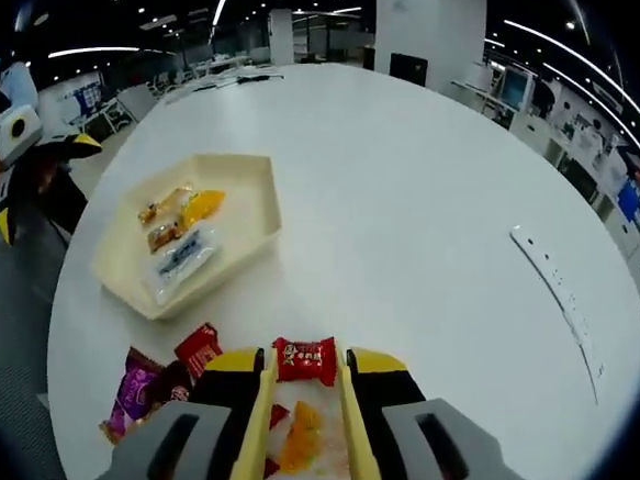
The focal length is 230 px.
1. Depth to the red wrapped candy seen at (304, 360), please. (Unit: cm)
About 12.4 centimeters from the camera.
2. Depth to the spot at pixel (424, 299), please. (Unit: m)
About 0.167 meters.
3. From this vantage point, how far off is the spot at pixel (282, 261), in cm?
19.0 centimeters from the camera.
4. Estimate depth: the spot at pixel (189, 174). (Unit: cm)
Close to 26.2 centimeters.
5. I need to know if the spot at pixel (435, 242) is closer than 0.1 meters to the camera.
no
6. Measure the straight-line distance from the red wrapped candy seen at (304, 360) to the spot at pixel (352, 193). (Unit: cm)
I'd say 18.3 centimeters.
